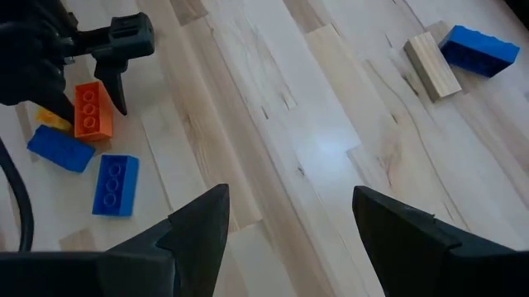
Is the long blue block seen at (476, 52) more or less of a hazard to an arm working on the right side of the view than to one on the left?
more
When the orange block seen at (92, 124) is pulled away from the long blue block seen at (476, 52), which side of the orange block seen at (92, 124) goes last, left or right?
right
